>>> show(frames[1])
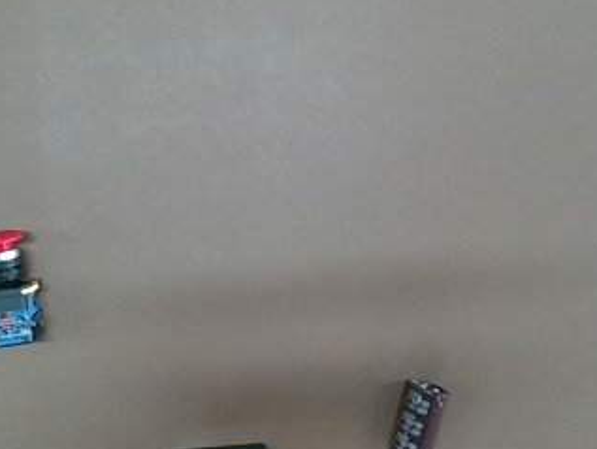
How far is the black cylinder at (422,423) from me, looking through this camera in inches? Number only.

20.3

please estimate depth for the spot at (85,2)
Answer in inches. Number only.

19.9

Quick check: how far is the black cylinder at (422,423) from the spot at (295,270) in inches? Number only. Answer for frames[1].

5.6

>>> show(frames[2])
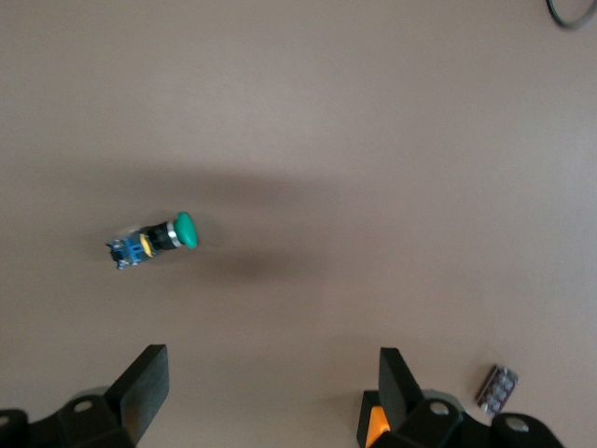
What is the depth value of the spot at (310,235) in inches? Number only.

16.1

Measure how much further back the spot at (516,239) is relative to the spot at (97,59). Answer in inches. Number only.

4.4

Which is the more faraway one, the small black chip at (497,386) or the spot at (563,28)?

small black chip at (497,386)

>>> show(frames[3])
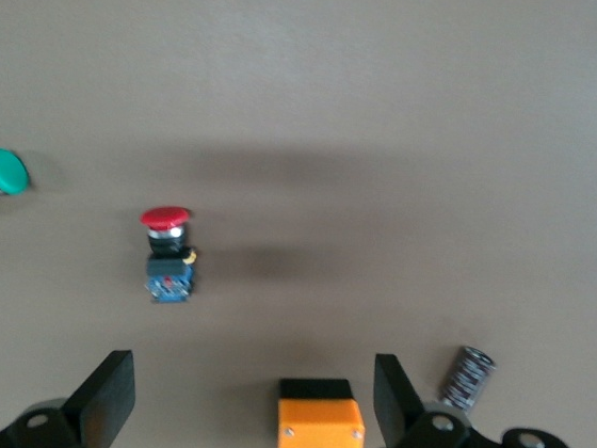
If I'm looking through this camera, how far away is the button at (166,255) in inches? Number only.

13.6

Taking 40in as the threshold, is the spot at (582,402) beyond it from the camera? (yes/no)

no

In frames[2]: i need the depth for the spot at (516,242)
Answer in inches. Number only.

17.8

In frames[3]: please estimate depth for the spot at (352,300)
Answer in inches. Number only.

15.6

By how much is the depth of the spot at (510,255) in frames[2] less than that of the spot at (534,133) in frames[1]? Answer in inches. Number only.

2.9

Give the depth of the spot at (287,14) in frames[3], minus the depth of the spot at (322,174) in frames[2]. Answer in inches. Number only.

-2.9

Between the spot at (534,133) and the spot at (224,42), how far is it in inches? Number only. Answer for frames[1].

9.0

